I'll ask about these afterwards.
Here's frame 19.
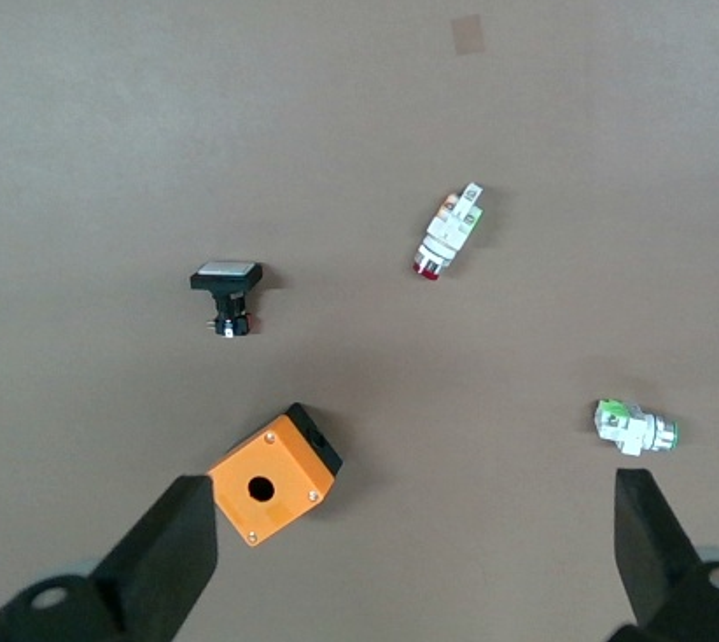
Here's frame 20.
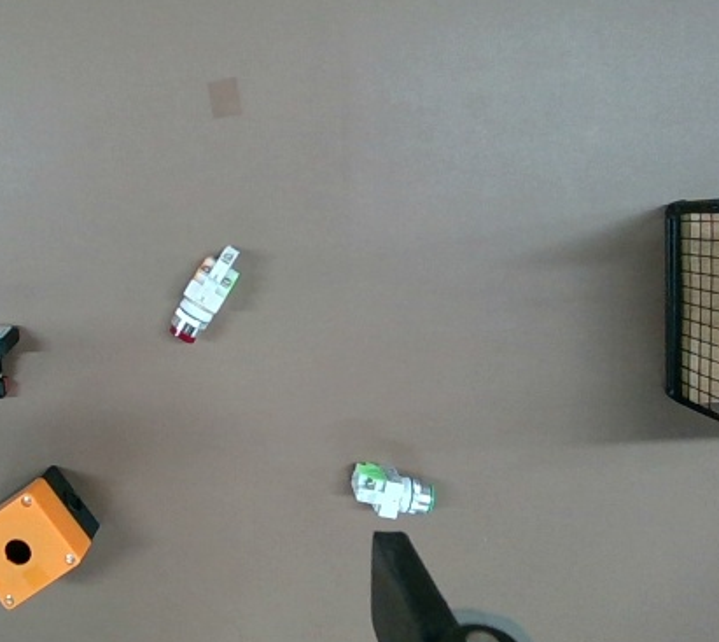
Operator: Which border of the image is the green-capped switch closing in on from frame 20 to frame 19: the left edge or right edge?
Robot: right edge
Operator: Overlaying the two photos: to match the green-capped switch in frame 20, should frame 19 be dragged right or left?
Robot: left
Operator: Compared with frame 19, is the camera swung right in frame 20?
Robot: yes
